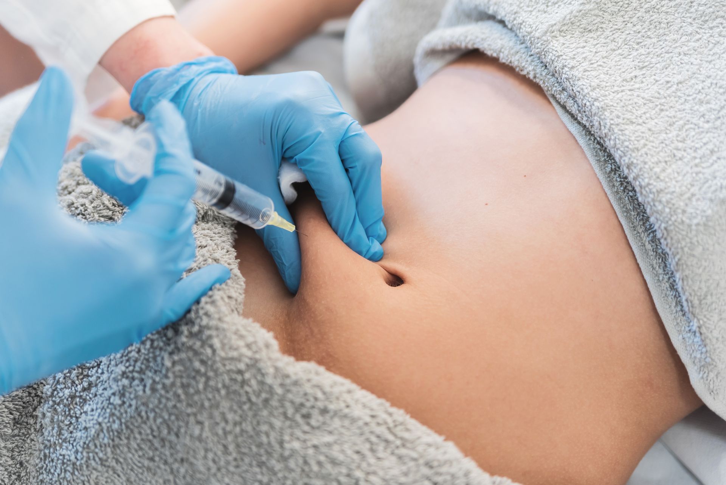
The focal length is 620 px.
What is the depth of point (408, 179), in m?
0.389
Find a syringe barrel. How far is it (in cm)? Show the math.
Pixel: (231, 197)
Opposite edges: (194, 170), (269, 219)
Size in the image = √((269 - 194)² + (219 - 170)²) = 90 px
Physical size ≈ 4.6 cm
Depth = focal length × physical size / size in the image = 620 × 4.6 / 90 = 31.7 cm
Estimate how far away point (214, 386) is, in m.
0.283
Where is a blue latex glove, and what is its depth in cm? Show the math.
Pixel: (272, 137)
Opposite edges: (168, 67), (383, 226)
Size in the image = √((383 - 168)² + (226 - 67)²) = 267 px
Physical size ≈ 15.5 cm
Depth = focal length × physical size / size in the image = 620 × 15.5 / 267 = 36.0 cm
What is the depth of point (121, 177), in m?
0.309
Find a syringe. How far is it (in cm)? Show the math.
Pixel: (207, 177)
Opposite edges: (78, 123), (294, 228)
Size in the image = √((294 - 78)² + (228 - 123)²) = 240 px
Physical size ≈ 12.1 cm
Depth = focal length × physical size / size in the image = 620 × 12.1 / 240 = 31.3 cm
